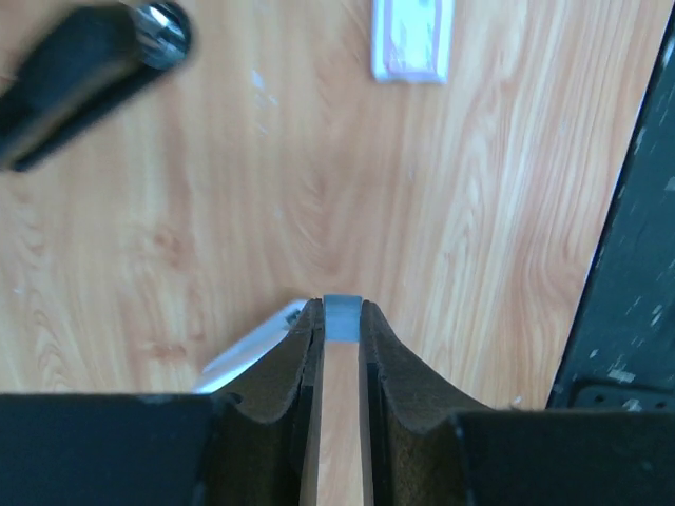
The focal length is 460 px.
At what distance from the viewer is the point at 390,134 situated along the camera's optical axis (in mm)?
265

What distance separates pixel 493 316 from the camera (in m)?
0.302

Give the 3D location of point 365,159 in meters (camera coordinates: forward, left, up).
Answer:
(0.272, -0.017, 0.056)

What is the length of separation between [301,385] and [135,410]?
0.166ft

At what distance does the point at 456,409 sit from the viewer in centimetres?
6.9

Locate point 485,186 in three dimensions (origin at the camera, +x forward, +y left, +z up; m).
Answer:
(0.269, -0.088, 0.040)

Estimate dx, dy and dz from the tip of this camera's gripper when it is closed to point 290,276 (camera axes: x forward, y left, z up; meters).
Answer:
(0.159, 0.033, 0.003)

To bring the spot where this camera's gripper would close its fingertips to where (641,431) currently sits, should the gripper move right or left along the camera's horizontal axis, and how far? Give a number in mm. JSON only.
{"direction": "right", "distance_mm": 20}

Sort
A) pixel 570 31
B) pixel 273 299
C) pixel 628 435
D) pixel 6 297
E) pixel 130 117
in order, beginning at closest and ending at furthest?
pixel 628 435, pixel 570 31, pixel 130 117, pixel 273 299, pixel 6 297

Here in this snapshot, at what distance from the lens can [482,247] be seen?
0.932ft

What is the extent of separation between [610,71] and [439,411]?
0.804 ft

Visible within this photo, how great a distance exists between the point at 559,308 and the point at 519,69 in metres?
0.152

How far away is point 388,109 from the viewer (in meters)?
0.259

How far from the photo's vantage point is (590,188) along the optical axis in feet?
0.860

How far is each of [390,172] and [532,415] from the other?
249 millimetres

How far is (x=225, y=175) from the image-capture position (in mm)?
287

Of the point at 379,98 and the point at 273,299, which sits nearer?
the point at 379,98

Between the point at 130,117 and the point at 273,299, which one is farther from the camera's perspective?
the point at 273,299

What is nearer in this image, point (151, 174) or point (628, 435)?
point (628, 435)

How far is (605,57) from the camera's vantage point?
23.5cm

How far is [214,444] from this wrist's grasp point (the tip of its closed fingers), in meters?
0.116

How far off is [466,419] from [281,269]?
27.8 cm

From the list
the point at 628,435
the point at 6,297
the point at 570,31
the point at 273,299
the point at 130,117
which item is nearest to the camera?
the point at 628,435

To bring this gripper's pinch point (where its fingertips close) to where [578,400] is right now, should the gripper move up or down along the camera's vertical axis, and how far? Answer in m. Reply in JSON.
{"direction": "down", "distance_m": 0.083}

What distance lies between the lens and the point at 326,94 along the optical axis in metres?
0.260

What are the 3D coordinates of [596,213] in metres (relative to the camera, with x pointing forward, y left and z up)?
(0.267, -0.154, 0.024)
